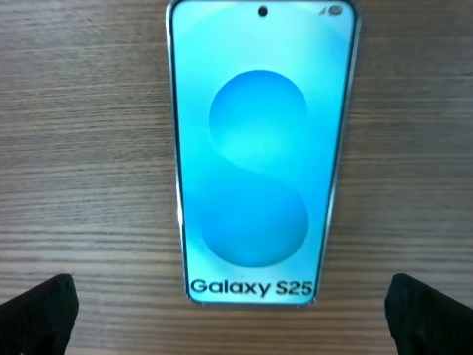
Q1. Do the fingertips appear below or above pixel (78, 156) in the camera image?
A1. In the camera image, the fingertips are below pixel (78, 156).

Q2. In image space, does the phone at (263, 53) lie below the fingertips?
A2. No.

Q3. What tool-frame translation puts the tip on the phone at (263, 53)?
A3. The hand-frame displacement from the fingertips to the phone is 12 millimeters to the right, 62 millimeters up and 57 millimeters forward.

